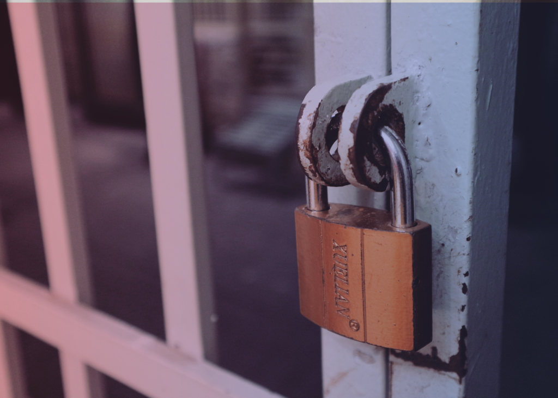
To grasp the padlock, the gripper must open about four centimetres.
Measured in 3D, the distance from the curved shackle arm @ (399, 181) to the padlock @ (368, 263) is three centimetres.
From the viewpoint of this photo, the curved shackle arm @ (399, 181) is twenty-five centimetres away.
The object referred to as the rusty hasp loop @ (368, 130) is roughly four centimetres long.
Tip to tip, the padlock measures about seven centimetres.
